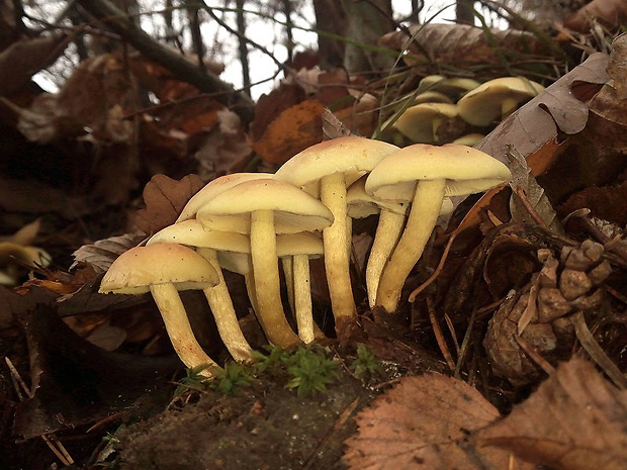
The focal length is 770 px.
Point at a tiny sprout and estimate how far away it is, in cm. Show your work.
Location: (309, 371)
Endpoints: (287, 369), (337, 374)
Span in the image = √((337 − 287)² + (374 − 369)²) = 50 px
Actual span ≈ 1.5 cm
Distance = focal length × actual span / span in the image = 770 × 1.5 / 50 = 23.1 cm
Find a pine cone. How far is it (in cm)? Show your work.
Location: (546, 310)
Endpoints: (495, 373), (600, 245)
Span in the image = √((600 − 495)² + (373 − 245)²) = 166 px
Actual span ≈ 4.9 cm
Distance = focal length × actual span / span in the image = 770 × 4.9 / 166 = 22.7 cm
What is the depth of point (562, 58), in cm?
39.8
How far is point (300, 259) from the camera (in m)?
0.280
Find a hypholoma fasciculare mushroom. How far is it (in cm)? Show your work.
Location: (332, 191)
Endpoints: (334, 138), (340, 335)
Span in the image = √((340 − 334)² + (335 − 138)²) = 197 px
Actual span ≈ 6.8 cm
Distance = focal length × actual span / span in the image = 770 × 6.8 / 197 = 26.6 cm
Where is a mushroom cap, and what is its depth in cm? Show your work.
Location: (434, 167)
Endpoints: (368, 176), (507, 167)
Span in the image = √((507 − 368)² + (176 − 167)²) = 139 px
Actual span ≈ 4.3 cm
Distance = focal length × actual span / span in the image = 770 × 4.3 / 139 = 23.8 cm
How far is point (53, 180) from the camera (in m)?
0.559
